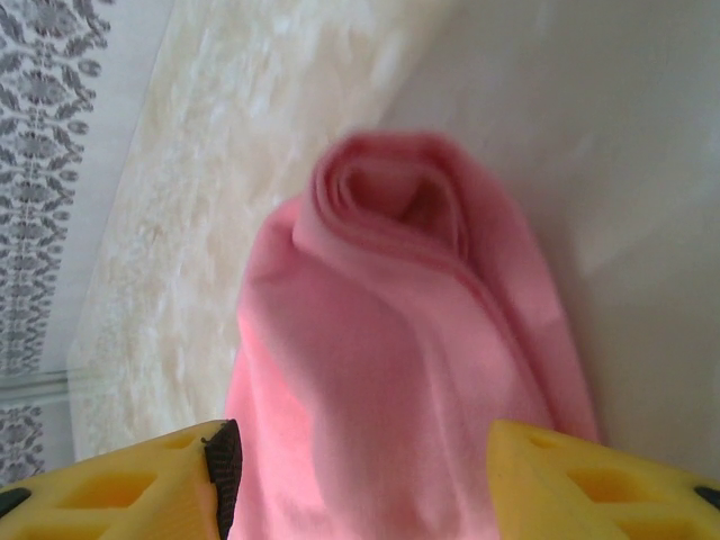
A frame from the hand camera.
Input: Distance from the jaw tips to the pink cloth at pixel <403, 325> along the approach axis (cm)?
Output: 3.2
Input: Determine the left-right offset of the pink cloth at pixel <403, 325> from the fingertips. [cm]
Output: right 1.1
